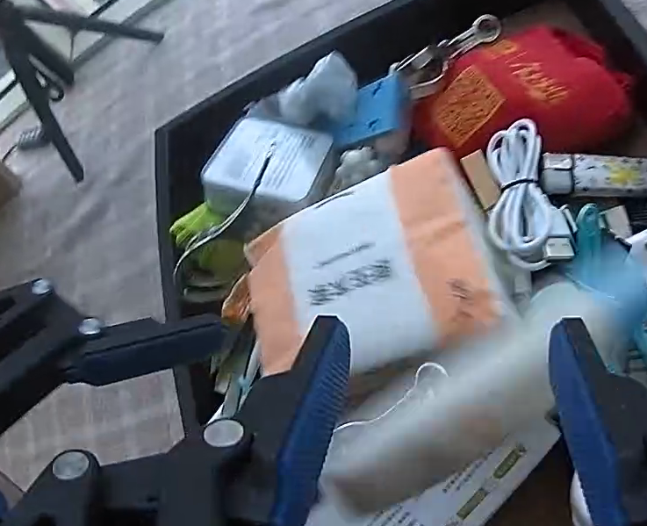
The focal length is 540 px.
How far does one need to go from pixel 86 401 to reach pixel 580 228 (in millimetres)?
386

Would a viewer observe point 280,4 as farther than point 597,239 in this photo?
Yes

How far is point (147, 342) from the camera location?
17.9 cm

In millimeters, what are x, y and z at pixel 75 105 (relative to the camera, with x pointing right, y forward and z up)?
(-291, 553, 163)

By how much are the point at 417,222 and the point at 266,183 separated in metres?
0.114

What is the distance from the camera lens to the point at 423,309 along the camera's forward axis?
20.8 cm

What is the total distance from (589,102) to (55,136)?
1.514 ft

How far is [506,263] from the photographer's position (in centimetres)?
21.2

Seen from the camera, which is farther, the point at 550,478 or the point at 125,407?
the point at 125,407

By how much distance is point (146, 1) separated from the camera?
1.754 ft

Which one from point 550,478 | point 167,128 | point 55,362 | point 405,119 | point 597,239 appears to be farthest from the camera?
point 167,128

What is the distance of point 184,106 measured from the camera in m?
0.455

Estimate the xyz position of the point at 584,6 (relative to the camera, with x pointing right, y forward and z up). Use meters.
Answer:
(0.158, 0.279, 0.158)

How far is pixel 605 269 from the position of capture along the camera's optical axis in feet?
0.682

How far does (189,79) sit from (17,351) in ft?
1.183

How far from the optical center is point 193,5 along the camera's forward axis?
50.9 cm

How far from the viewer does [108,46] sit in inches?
22.21
